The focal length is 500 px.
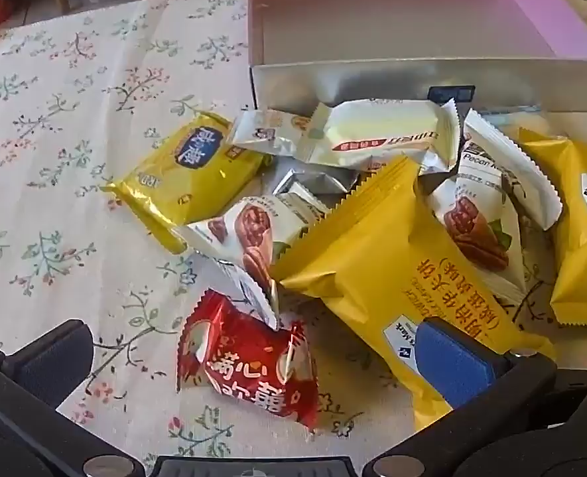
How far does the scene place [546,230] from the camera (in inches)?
9.33

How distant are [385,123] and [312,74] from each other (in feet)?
0.181

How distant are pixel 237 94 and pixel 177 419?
22.9cm

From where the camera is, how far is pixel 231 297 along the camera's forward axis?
25.0 centimetres

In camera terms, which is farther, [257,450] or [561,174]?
[561,174]

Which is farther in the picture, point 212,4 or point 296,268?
point 212,4

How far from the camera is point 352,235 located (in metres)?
0.190

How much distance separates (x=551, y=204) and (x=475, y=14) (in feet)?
0.805

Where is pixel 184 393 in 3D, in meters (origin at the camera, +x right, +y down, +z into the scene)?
(-0.050, 0.073, 0.220)

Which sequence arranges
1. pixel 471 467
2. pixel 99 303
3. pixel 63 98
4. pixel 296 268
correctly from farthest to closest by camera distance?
pixel 63 98
pixel 99 303
pixel 296 268
pixel 471 467

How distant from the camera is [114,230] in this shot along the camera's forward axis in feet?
0.919

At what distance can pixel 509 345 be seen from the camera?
177 mm

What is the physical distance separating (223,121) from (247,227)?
0.349 ft

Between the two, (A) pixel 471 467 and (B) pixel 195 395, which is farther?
(B) pixel 195 395

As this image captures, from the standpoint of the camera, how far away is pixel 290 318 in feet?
0.753

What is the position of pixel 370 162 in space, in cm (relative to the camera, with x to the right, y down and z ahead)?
(4.0, -3.9, 25.2)

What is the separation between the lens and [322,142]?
0.271 metres

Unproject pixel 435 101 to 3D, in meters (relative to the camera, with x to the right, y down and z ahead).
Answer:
(0.093, -0.087, 0.302)

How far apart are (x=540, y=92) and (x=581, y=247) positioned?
144mm

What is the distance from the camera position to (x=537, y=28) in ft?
1.209

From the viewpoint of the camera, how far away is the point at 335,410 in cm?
21.2

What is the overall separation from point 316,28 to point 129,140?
17.7 cm

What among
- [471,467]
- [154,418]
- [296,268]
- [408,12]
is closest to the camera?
[471,467]
